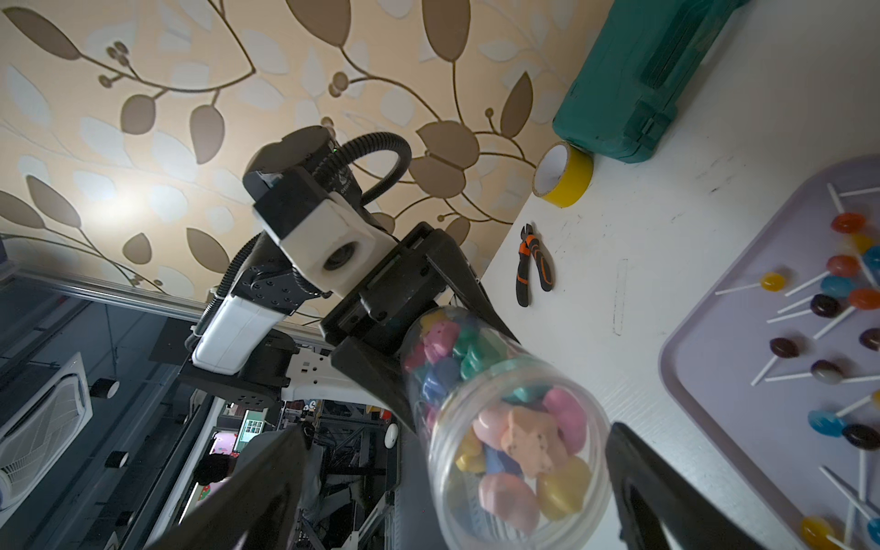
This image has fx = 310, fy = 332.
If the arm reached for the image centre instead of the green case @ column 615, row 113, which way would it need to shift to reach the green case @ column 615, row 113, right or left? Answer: right
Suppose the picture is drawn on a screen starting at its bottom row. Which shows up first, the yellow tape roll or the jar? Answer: the jar
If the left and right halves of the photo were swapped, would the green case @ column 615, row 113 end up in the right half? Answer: no
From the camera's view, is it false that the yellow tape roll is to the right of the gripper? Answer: no
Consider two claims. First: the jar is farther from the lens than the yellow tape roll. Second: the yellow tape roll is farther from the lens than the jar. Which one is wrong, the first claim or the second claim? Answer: the first claim
